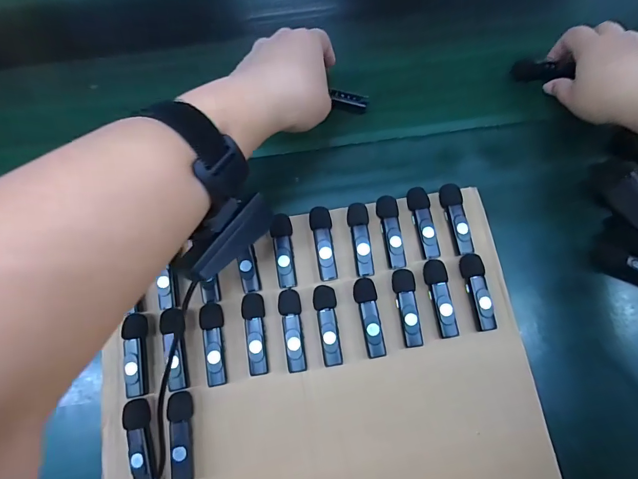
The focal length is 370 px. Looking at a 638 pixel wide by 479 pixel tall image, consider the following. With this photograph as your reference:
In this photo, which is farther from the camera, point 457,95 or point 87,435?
point 457,95

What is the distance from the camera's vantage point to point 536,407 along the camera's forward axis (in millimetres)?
298

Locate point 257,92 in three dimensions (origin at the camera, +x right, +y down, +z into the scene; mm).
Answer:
(-38, -91, 230)

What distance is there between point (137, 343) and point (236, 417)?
0.101m

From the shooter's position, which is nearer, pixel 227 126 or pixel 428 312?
pixel 227 126

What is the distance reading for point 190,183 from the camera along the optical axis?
190 mm

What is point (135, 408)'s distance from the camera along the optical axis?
29.6cm

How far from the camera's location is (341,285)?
0.324 meters

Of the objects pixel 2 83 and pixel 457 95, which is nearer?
pixel 457 95

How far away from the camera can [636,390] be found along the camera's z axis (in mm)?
330

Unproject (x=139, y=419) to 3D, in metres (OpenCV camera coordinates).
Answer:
(-0.140, 0.141, 0.294)

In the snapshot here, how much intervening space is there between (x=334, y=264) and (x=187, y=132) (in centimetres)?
17.3

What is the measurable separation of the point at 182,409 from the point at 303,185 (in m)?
0.217

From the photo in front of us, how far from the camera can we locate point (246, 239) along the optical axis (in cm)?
25.1

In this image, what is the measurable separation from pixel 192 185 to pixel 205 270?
0.195ft

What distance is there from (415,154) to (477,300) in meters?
0.156

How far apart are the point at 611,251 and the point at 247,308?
1.064ft

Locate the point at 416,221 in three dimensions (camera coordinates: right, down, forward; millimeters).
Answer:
(87, -16, 330)

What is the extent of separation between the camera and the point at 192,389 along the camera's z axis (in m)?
0.306

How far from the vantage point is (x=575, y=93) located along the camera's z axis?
0.329 m

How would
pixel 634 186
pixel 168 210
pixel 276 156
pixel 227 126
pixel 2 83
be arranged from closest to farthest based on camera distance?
pixel 168 210
pixel 227 126
pixel 634 186
pixel 276 156
pixel 2 83

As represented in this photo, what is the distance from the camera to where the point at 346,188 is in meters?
0.354

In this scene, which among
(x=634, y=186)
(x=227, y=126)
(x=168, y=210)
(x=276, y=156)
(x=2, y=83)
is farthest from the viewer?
(x=2, y=83)
